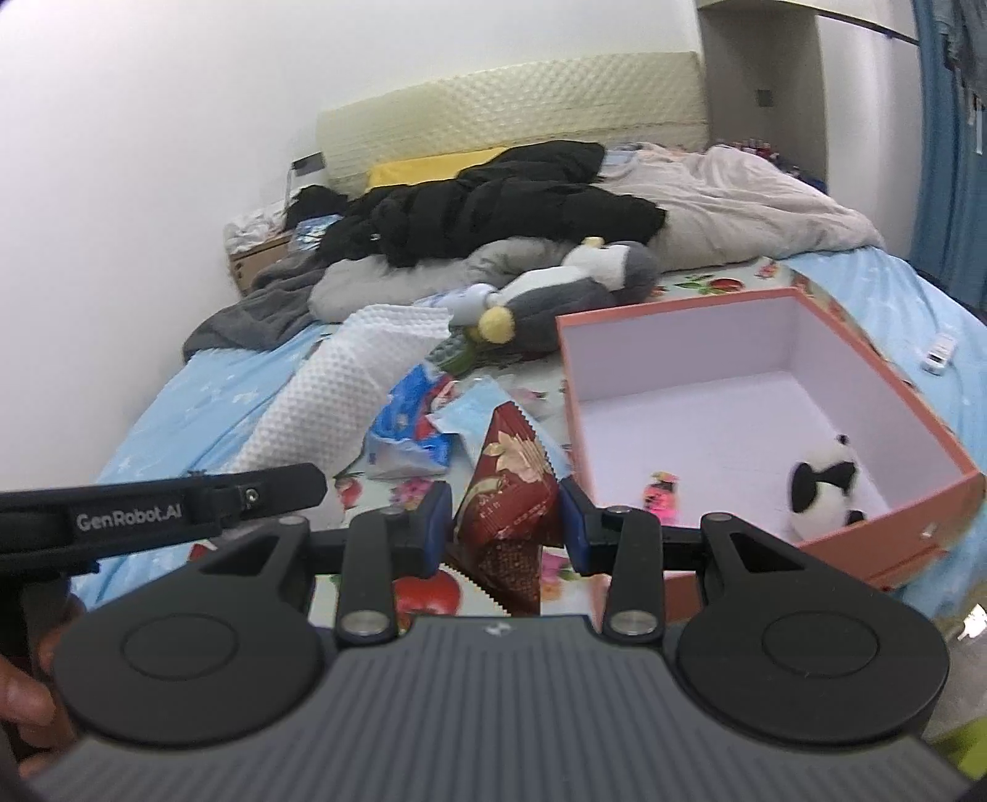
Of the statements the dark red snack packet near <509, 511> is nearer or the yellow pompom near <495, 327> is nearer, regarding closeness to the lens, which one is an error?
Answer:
the yellow pompom is nearer
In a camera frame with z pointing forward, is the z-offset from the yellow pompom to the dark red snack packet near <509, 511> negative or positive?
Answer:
negative
